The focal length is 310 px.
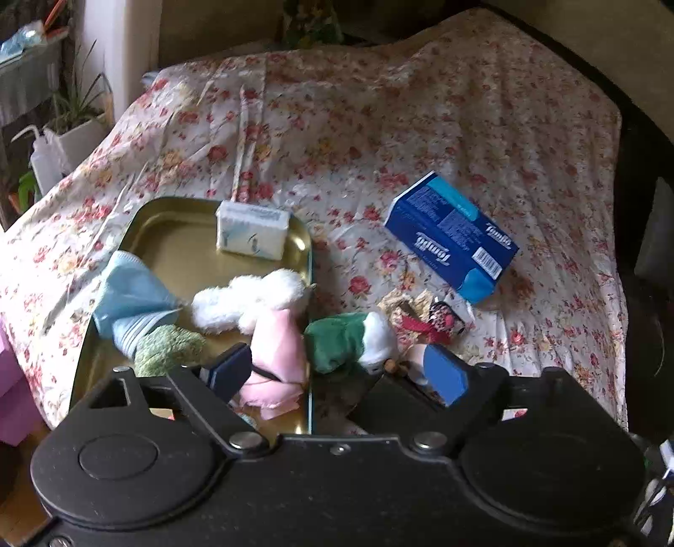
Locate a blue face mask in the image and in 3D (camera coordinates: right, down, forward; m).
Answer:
(131, 295), at (-0.177, 0.018, 0.223)

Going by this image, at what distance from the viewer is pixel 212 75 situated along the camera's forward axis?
14.39 inches

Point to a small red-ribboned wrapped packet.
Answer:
[430, 324]

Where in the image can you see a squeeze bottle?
(42, 164)

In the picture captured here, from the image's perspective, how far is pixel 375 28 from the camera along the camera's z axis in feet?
3.013

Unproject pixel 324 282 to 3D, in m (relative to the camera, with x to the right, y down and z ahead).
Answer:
(-0.017, 0.009, 0.351)

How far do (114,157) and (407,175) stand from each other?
435 mm

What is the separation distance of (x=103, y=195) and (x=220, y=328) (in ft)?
0.842

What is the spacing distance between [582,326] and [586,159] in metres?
0.575

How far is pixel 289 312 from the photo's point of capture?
0.250 m

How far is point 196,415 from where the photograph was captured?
6.8cm

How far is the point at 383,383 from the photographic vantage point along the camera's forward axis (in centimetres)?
25.6

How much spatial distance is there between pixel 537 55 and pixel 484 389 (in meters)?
1.140

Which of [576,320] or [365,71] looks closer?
[576,320]

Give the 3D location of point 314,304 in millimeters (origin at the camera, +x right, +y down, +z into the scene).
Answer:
(-28, 32, 335)

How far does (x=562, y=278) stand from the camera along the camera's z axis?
1.494 feet

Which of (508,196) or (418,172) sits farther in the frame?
(508,196)

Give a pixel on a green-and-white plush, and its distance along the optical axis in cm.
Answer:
[346, 341], 25.6 cm

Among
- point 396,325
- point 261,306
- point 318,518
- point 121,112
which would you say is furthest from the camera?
point 121,112

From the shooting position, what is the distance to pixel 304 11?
61.8 cm

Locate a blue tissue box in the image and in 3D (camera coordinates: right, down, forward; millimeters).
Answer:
(451, 236), at (127, -44, 344)

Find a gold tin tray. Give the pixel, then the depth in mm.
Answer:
(177, 244), 317 mm

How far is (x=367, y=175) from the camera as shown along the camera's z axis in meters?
0.452
